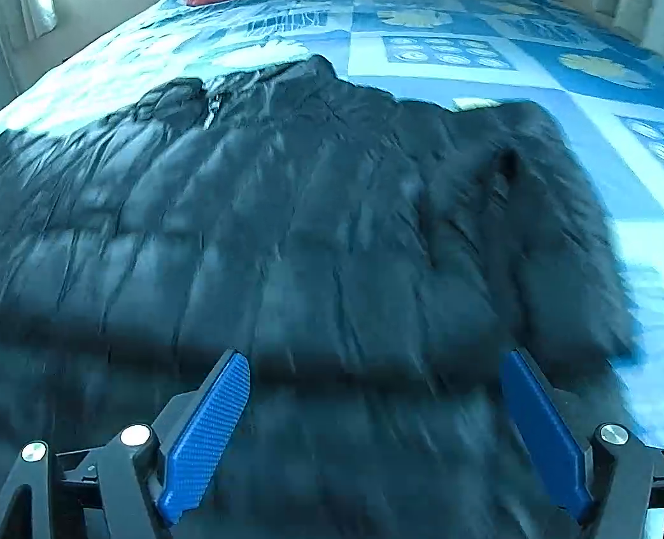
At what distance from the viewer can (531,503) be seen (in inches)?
4.17

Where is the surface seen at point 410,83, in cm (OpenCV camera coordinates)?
(7.6, -18.9, 35.8)

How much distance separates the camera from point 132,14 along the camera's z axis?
4.544 ft

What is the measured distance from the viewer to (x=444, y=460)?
0.124m

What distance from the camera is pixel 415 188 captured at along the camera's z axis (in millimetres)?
206

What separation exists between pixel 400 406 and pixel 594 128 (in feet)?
1.064

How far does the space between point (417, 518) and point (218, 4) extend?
120.4 cm

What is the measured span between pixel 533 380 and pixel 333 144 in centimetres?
19.9

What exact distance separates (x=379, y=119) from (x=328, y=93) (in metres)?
0.067

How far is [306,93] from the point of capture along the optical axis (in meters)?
0.316

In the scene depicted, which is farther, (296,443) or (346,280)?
(346,280)

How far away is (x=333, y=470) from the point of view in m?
0.127

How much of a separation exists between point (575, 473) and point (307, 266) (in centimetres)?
14.1

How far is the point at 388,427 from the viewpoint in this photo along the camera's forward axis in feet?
0.446

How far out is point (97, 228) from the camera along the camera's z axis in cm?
20.0

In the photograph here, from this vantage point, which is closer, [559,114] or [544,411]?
[544,411]

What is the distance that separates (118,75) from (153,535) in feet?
2.291

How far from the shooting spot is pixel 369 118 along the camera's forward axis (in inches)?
10.92

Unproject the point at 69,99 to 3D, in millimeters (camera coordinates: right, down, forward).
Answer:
(-453, -274, 502)

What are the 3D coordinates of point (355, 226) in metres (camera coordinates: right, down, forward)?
(0.012, -0.021, 0.194)

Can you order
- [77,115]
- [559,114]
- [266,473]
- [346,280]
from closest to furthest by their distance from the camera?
[266,473] → [346,280] → [559,114] → [77,115]

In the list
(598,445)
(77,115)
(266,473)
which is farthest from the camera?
(77,115)

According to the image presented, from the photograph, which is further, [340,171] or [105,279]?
[340,171]
